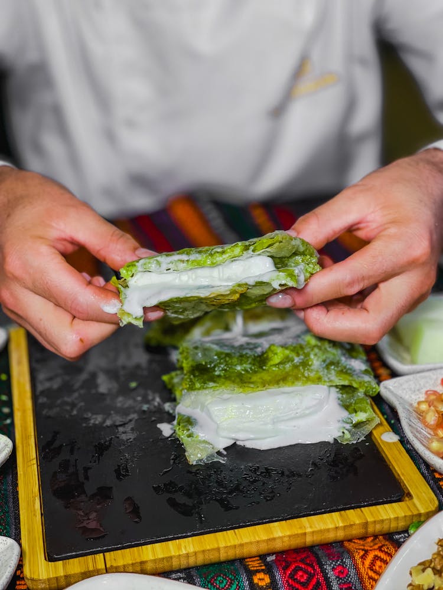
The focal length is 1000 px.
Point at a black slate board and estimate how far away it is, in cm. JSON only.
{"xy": [153, 468], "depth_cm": 60.7}
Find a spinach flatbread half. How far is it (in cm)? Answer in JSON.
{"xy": [270, 391], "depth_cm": 63.8}
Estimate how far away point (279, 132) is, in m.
0.837
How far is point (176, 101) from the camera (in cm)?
80.1
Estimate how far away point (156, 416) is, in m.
0.650
